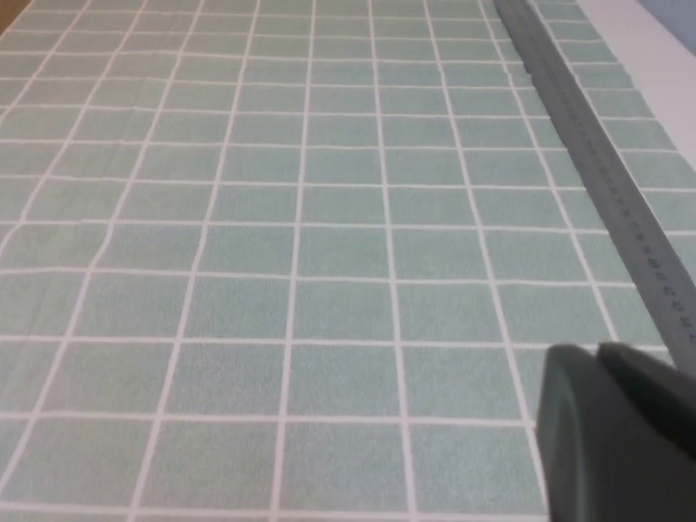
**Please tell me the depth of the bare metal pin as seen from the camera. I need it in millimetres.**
This image doesn't seem to have a bare metal pin in it.

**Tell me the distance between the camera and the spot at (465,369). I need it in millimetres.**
278mm

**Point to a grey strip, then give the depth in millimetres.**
(608,174), 388mm

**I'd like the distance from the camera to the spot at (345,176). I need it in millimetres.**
381mm

